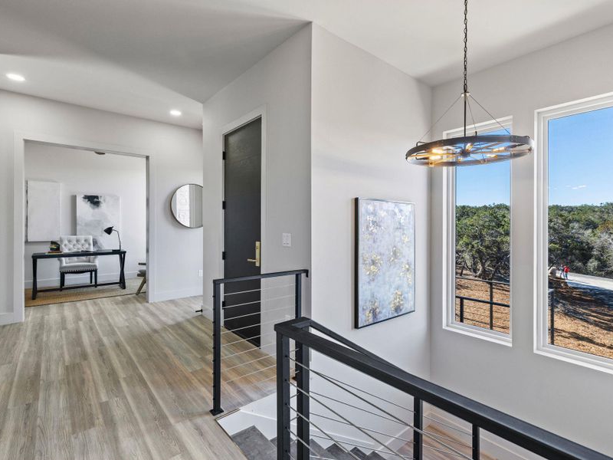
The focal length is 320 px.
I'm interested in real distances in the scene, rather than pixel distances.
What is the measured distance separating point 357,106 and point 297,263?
1.50m

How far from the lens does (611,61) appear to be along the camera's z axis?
2.55m

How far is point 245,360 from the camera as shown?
2.89m

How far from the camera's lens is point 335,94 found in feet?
8.88

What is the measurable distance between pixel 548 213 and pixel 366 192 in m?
1.66

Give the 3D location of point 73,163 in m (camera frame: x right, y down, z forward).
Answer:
(-4.56, -1.30, 6.28)

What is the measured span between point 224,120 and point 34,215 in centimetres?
466

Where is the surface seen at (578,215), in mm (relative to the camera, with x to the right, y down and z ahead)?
(2368, -123, 2835)

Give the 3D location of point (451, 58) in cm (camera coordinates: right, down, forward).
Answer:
(138, -163, 309)

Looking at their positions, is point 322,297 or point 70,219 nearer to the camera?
point 322,297

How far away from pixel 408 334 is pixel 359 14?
2969 millimetres

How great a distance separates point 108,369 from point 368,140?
2994 mm

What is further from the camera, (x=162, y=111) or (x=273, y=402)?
(x=162, y=111)

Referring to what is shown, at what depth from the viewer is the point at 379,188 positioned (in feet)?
10.2

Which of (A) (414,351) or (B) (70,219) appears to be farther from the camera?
(B) (70,219)

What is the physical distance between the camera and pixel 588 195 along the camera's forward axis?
279cm

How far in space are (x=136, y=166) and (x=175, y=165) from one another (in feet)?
8.13

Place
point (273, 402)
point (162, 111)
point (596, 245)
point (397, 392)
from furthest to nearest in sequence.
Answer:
point (162, 111)
point (397, 392)
point (596, 245)
point (273, 402)

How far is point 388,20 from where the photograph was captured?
2514 millimetres

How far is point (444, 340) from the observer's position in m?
3.59

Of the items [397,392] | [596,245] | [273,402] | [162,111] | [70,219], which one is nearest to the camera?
[273,402]

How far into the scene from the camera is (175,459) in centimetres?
171

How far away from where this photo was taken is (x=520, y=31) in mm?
2648
